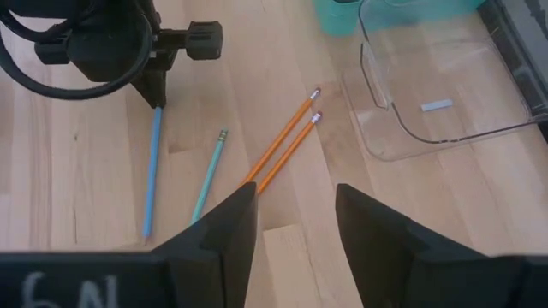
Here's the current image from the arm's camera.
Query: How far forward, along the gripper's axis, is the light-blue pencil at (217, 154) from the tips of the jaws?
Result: Depth-wise, along the approach, the light-blue pencil at (217, 154) lies in front of the fingers by 22.0 cm.
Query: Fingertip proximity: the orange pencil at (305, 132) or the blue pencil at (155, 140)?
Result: Among the orange pencil at (305, 132) and the blue pencil at (155, 140), the end effector's fingertips are closer to the orange pencil.
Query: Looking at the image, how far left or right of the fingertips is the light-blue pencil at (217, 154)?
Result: The lateral move that lines the hand up with the light-blue pencil at (217, 154) is 7.8 cm left.
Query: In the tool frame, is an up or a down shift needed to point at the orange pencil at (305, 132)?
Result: In the gripper frame, pointing straight at the orange pencil at (305, 132) requires the gripper to move down.
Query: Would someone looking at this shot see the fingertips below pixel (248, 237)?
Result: No.
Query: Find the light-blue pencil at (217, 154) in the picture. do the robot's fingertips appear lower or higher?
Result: In the picture, the robot's fingertips appear lower than the light-blue pencil at (217, 154).
